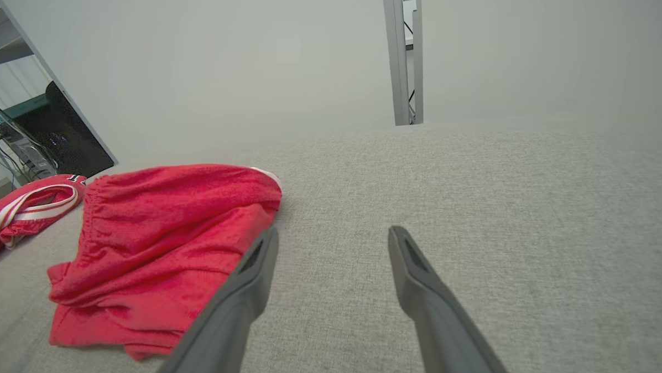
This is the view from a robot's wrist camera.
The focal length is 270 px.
<question>What's the z-distance of the surface at (506, 265) from the camera? Answer in millimetres.</question>
<answer>Maybe 159 millimeters.</answer>
<question>What's the z-distance of the surface at (298, 213) from the camera? Answer in millimetres.</question>
<answer>Maybe 243 millimeters.</answer>
<question>What's the z-distance of the surface at (182, 34) from the camera? Answer in millimetres.</question>
<answer>Maybe 662 millimeters.</answer>
<question>What's the z-distance of the surface at (248, 231) from the camera? Answer in millimetres.</question>
<answer>Maybe 187 millimeters.</answer>
<question>What's the z-distance of the surface at (224, 161) from the camera? Answer in millimetres.</question>
<answer>Maybe 394 millimeters.</answer>
